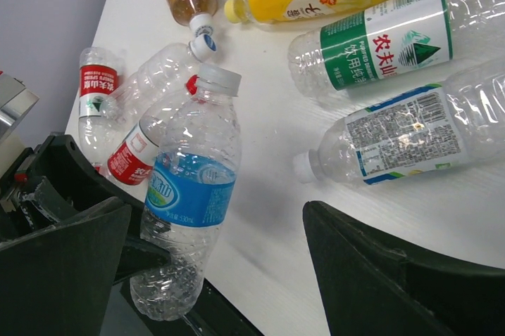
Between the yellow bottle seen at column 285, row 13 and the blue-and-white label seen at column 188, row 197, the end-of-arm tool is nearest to the blue-and-white label.
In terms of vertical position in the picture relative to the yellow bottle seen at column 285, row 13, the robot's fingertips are further down.
